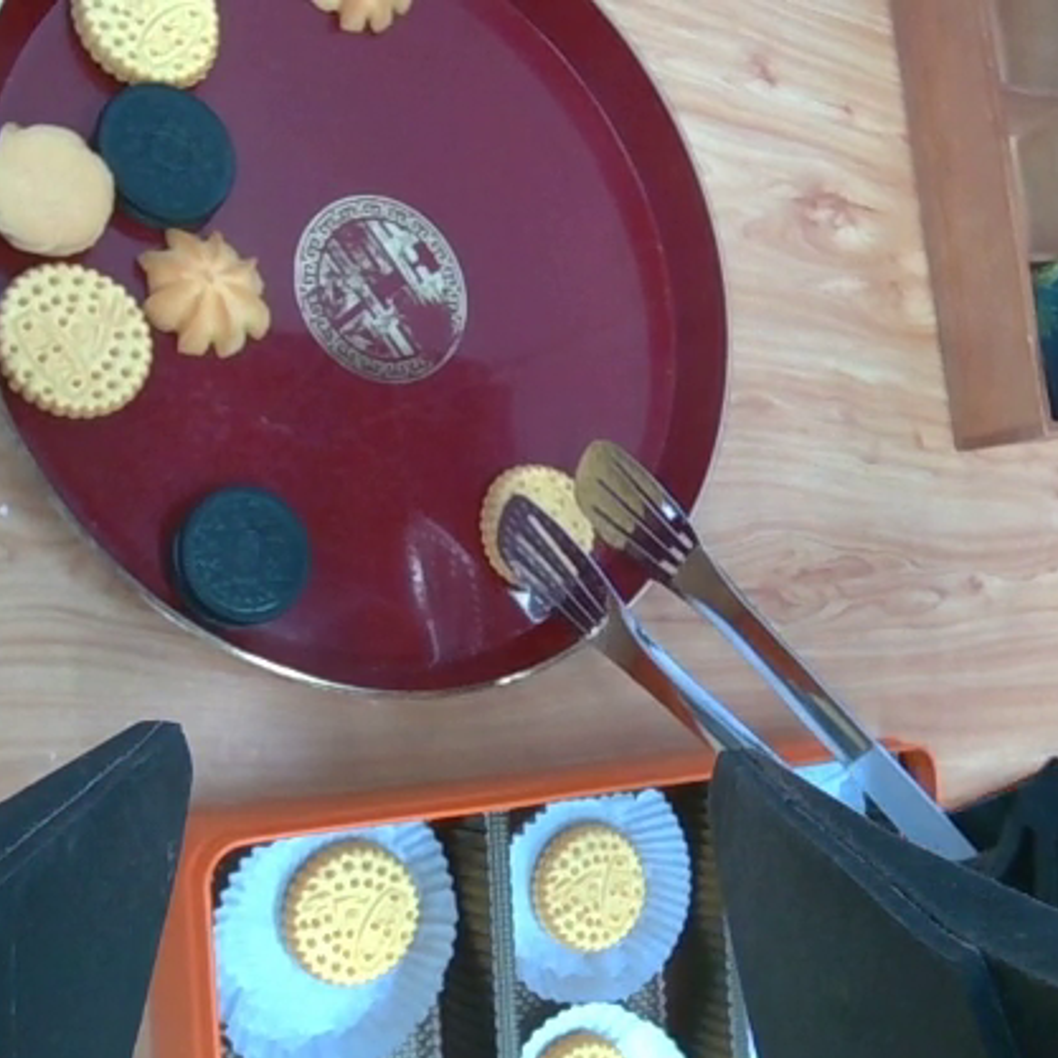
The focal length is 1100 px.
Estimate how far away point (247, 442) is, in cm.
37.8
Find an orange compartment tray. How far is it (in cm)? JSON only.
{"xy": [224, 830], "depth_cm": 31.9}
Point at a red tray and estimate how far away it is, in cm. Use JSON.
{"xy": [498, 336], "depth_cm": 43.1}
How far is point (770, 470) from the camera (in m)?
0.505
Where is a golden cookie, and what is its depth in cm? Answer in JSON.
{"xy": [67, 336], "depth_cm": 33.9}
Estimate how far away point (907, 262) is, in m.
0.561
